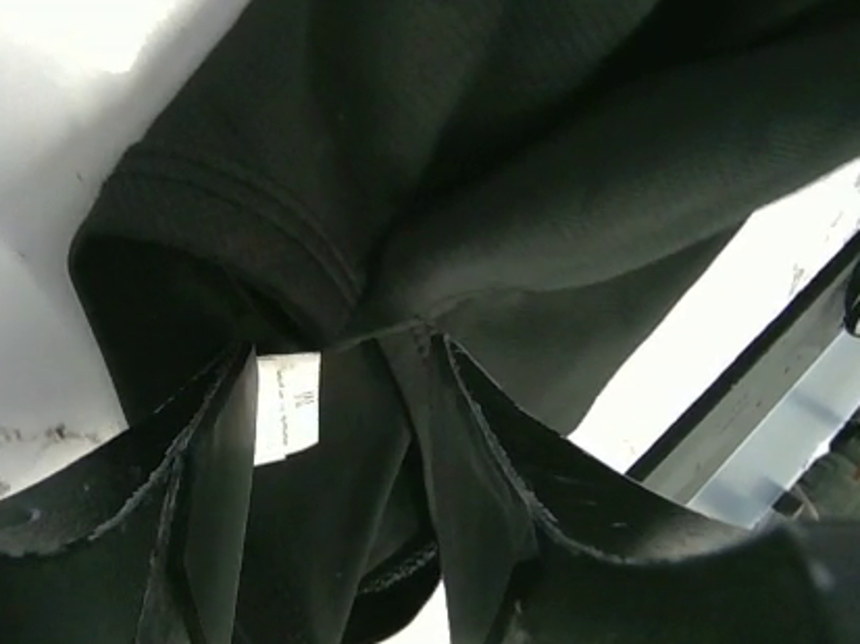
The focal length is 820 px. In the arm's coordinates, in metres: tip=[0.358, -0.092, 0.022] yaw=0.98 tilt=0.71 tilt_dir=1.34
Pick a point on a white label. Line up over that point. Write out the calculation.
White label: at (290, 378)
Going straight down, the gripper lands at: (285, 313)
Gap right in the picture ~ -0.006 m
Gap up in the picture ~ -0.008 m
Picture right, in the arm's axes = (cos(yaw), sin(yaw)) = (cos(0.98), sin(0.98)) = (0.557, 0.830)
Picture up, in the arm's axes = (-sin(yaw), cos(yaw)) = (-0.830, 0.557)
Move = gap right * picture right + gap up * picture up = -0.006 * (0.557, 0.830) + (-0.008) * (-0.830, 0.557) = (0.003, -0.009) m
New position = tip + move = (0.358, -0.092) + (0.003, -0.009) = (0.361, -0.101) m
Distance to move = sqrt(0.003**2 + (-0.009)**2) = 0.009 m
Lined up before moving (within 0.02 m)? 0.009 < 0.02, so yes
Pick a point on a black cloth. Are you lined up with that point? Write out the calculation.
Black cloth: at (619, 9)
Going straight down, the gripper lands at: (285, 313)
Gap right in the picture ~ 0.031 m
Gap up in the picture ~ 0.064 m
Picture right, in the arm's axes = (cos(yaw), sin(yaw)) = (cos(0.98), sin(0.98)) = (0.557, 0.830)
Picture up, in the arm's axes = (-sin(yaw), cos(yaw)) = (-0.830, 0.557)
Move = gap right * picture right + gap up * picture up = 0.031 * (0.557, 0.830) + 0.064 * (-0.830, 0.557) = (-0.036, 0.061) m
New position = tip + move = (0.358, -0.092) + (-0.036, 0.061) = (0.322, -0.031) m
Distance to move = sqrt((-0.036)**2 + 0.061**2) = 0.071 m
Lined up (within 0.02 m)? 0.071 >= 0.02, so no
